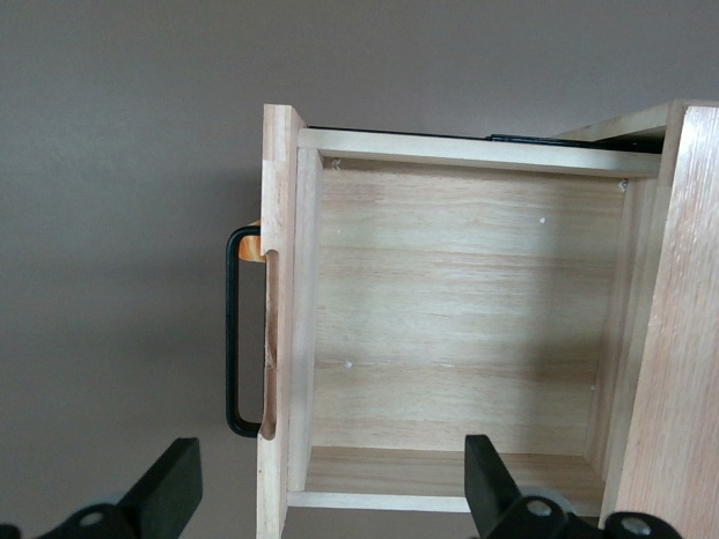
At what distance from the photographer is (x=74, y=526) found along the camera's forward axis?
0.319 feet

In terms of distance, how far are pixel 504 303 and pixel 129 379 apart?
1.708ft

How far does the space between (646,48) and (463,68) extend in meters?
0.233

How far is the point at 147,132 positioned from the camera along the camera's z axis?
0.573 metres

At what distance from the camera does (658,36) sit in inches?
22.19

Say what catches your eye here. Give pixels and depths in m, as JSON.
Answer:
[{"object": "drawer", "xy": [453, 319], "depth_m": 0.400}, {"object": "cabinet", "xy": [691, 341], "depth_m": 0.283}]

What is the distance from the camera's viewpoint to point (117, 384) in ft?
2.054

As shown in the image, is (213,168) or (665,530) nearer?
(665,530)

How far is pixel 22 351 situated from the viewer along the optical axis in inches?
24.21

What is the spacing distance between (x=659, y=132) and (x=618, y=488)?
240mm

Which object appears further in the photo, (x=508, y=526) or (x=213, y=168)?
(x=213, y=168)

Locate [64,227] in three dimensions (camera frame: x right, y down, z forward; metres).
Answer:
(-0.387, -0.055, 0.590)

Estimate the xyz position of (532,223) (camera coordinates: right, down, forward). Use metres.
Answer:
(0.149, -0.039, 0.385)

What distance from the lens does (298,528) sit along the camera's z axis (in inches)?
26.30

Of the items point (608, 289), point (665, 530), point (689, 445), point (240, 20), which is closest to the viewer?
point (665, 530)

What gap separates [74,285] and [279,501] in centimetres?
45.4

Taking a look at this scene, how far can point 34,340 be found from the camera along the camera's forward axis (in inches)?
24.14

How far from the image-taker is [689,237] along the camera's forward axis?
27.2 centimetres
